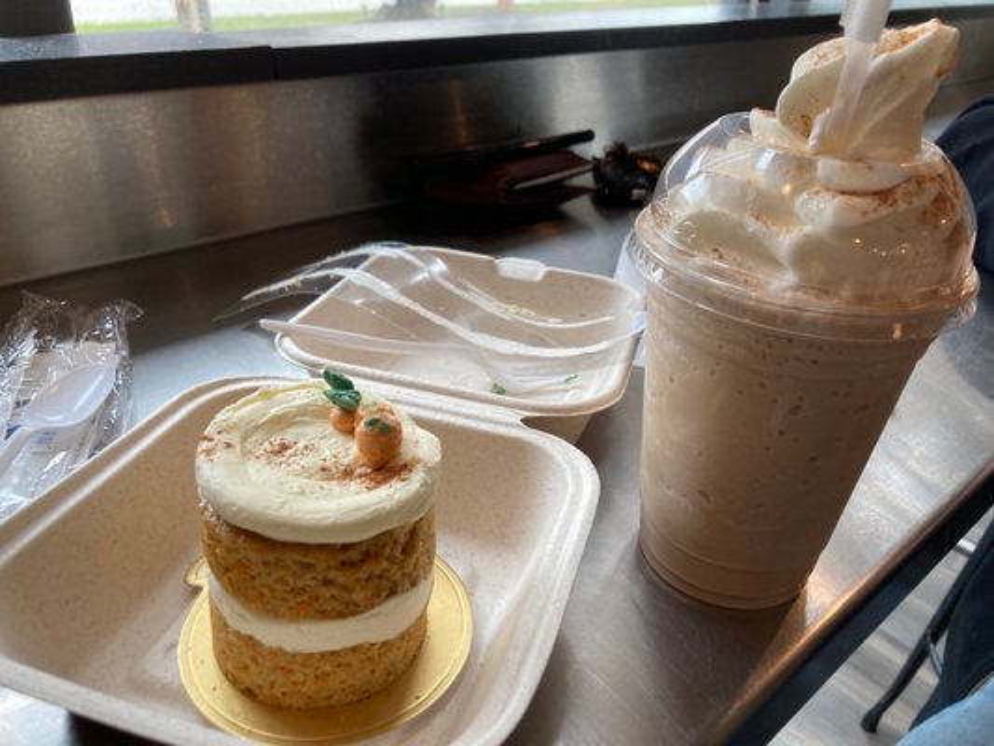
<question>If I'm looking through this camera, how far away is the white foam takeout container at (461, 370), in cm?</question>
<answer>Looks like 51.5 centimetres.</answer>
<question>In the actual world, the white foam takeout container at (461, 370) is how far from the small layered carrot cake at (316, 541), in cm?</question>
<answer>About 21.0 centimetres apart.</answer>
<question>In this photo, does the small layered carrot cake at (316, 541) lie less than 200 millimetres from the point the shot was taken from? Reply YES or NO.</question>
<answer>NO</answer>
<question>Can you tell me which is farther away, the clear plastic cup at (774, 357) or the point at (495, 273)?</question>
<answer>That would be the point at (495, 273).</answer>
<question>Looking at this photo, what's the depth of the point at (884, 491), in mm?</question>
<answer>I'd estimate 446 millimetres.</answer>
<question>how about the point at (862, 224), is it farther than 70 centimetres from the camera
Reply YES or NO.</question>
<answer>NO</answer>
